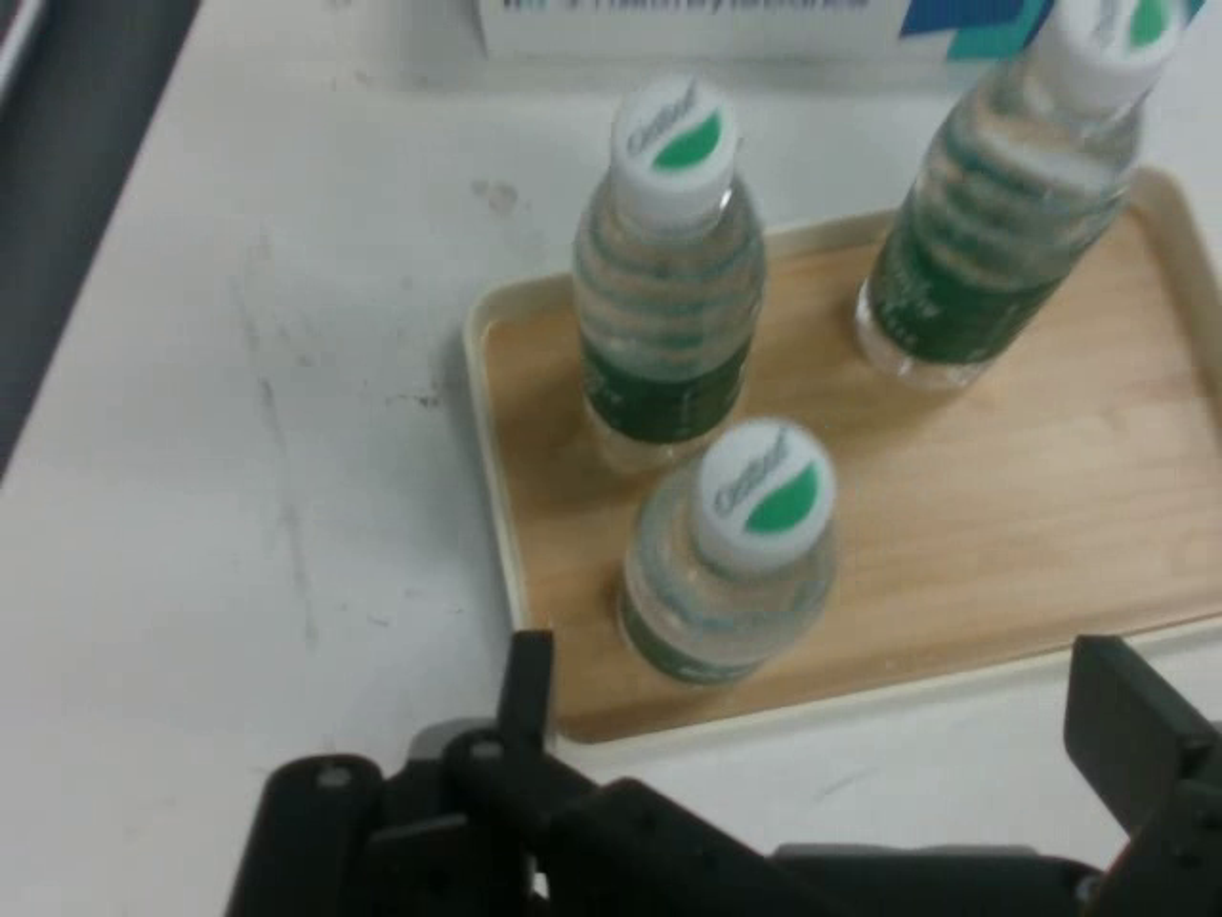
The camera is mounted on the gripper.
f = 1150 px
19 mm wide hole, the white-and-green cap located at x=766, y=478 pass or not no
Can you tell me which is farther away, the bottle located at x=1024, y=176 or the white-and-green cap located at x=766, y=478? the bottle
